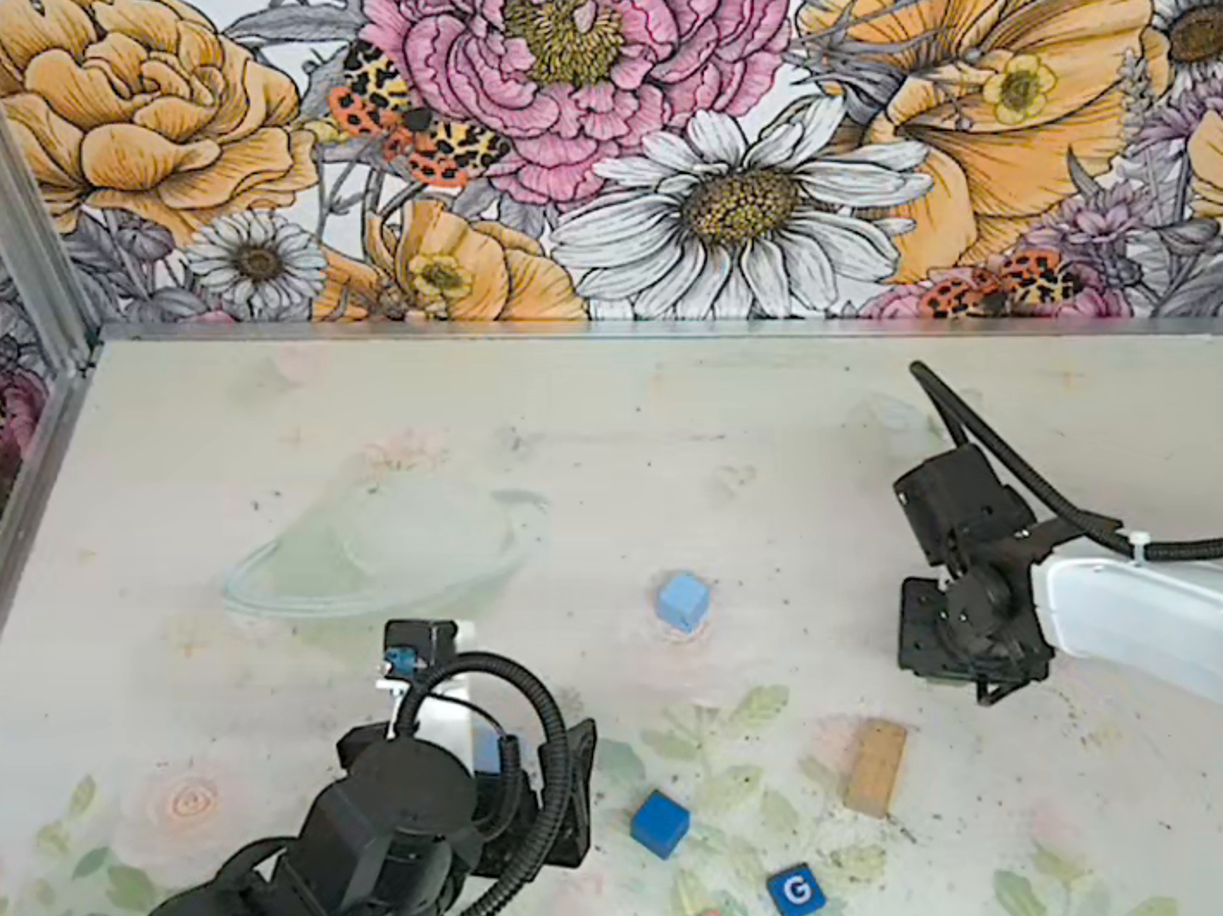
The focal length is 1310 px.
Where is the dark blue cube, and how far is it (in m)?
(658, 823), 0.913 m
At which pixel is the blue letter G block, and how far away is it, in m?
(794, 890), 0.882 m
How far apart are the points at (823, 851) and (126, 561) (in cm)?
60.4
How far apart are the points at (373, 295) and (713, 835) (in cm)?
61.6
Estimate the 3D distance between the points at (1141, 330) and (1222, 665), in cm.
74.9
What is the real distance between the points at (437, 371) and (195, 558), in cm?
27.7
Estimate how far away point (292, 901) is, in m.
0.584
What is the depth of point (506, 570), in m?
1.072
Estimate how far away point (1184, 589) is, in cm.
62.7
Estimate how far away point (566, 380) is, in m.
1.220
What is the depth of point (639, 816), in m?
0.907
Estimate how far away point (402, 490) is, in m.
1.125
